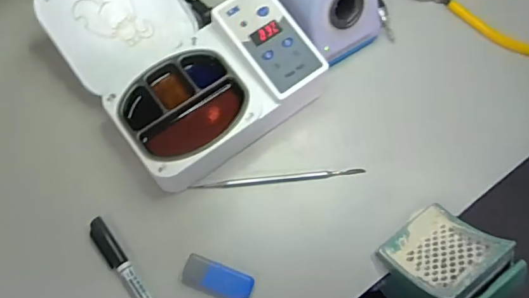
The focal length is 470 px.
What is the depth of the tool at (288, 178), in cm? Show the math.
Edge pixels: (191, 187), (365, 170)
True size across the line of sight ≈ 17.2 cm
Size in the image = √((365 - 191)² + (187 - 170)²) = 175 px
Depth = focal length × true size / size in the image = 470 × 17.2 / 175 = 46.2 cm
